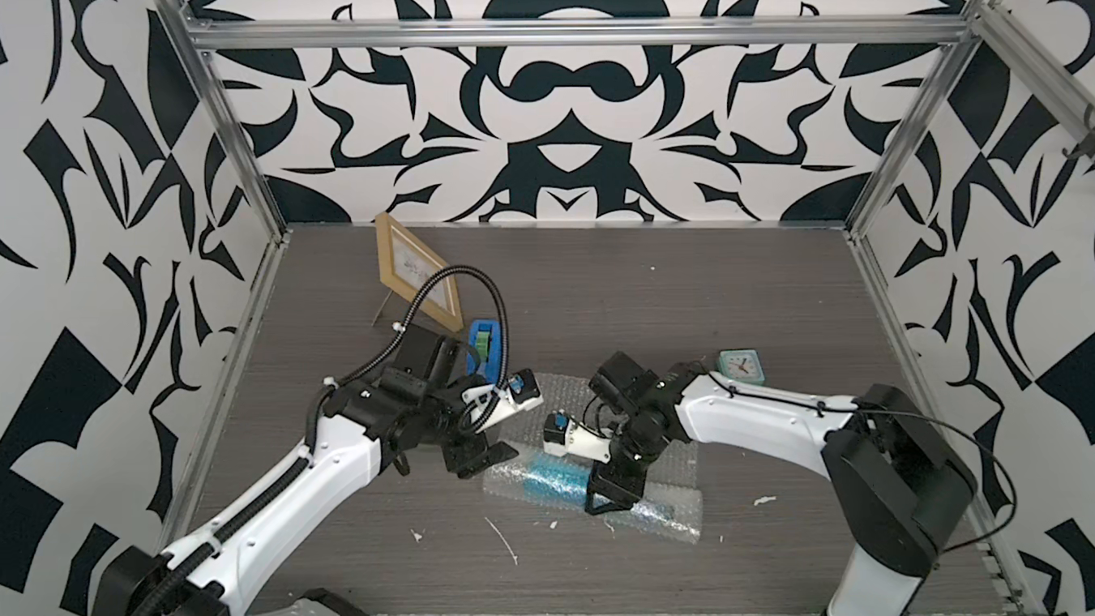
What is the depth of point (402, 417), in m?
0.578
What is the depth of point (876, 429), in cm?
53.3
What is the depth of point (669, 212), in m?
1.265
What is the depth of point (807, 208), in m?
1.237
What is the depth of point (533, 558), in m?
0.838
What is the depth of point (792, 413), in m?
0.553
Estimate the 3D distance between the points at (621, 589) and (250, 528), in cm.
52.7
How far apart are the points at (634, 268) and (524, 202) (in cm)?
25.6
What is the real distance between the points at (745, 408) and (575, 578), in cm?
38.7
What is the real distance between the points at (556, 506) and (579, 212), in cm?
60.8
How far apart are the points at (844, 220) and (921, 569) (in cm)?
94.0
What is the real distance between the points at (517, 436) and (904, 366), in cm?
70.1
